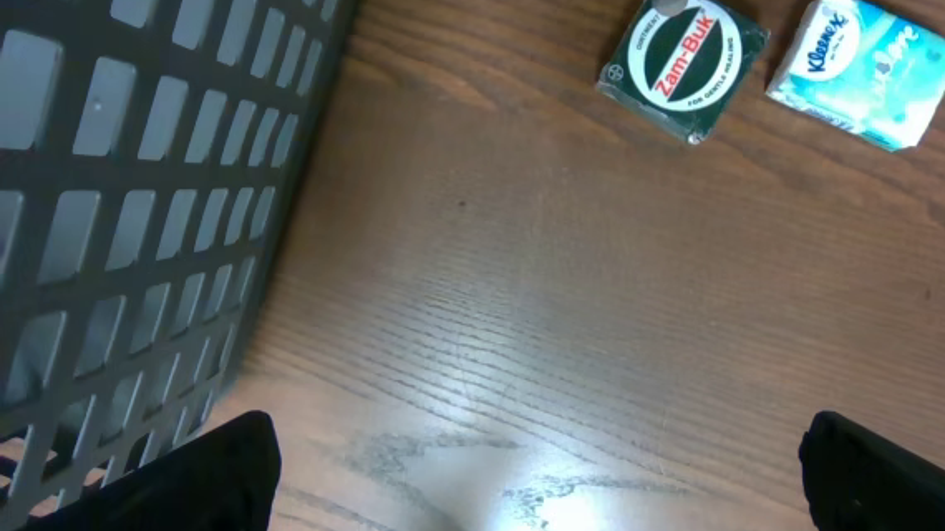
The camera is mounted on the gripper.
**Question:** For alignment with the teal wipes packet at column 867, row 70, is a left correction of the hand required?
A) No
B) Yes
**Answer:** A) No

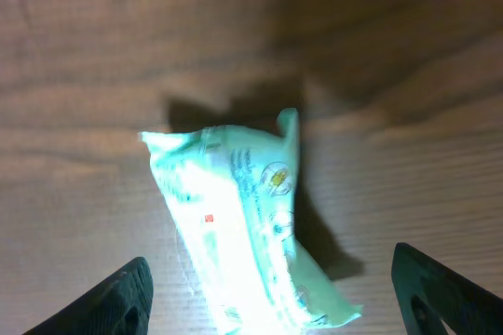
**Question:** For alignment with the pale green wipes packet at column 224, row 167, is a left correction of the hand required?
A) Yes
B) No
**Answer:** A) Yes

